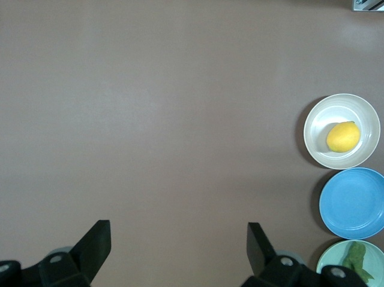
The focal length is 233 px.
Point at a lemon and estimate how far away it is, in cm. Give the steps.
Pixel: (343, 136)
Endpoints: (343, 122), (343, 152)
Span in the image = 152 - 122 = 30 px
True span ≈ 7.5 cm
Distance from the camera = focal length × true span / span in the image = 233 × 7.5 / 30 = 58.2 cm
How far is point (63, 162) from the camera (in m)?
0.634
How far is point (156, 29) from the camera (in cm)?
60.6
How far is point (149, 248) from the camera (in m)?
0.647
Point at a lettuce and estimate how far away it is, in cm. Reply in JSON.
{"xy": [355, 257], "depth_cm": 62.0}
